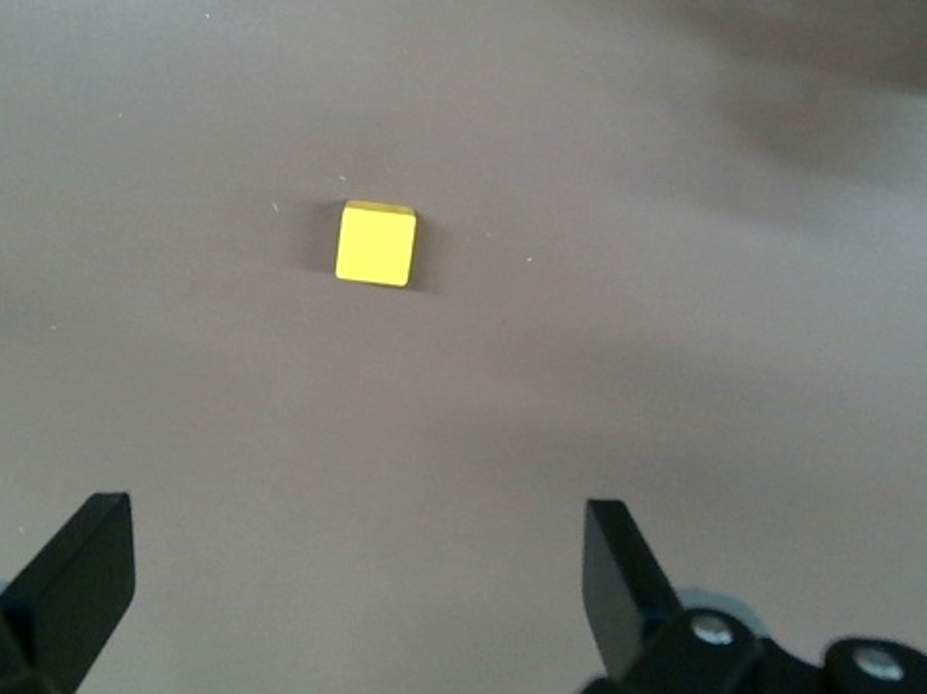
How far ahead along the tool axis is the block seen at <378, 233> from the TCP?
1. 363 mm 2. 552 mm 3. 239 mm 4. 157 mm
1
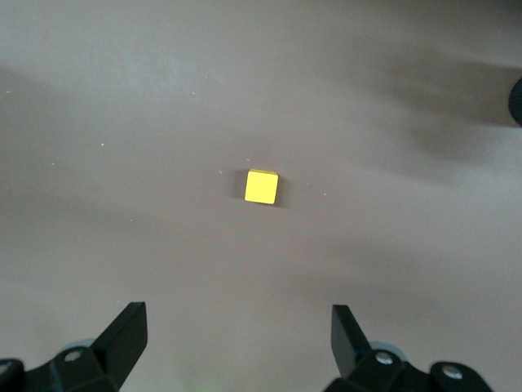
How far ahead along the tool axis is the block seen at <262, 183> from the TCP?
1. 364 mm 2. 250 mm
1
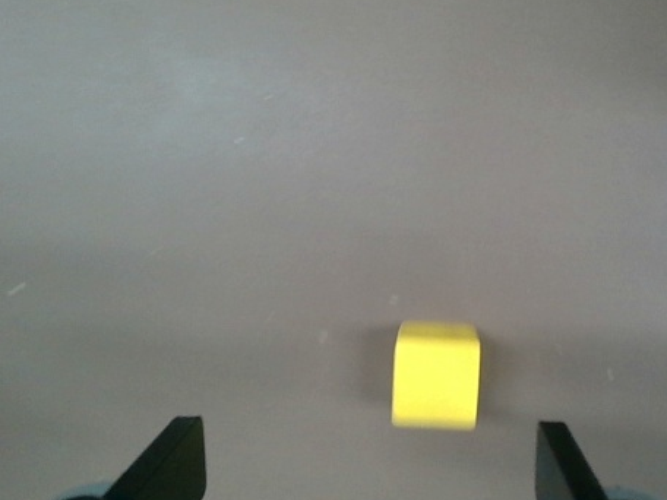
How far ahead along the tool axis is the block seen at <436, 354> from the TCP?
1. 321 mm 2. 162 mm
2
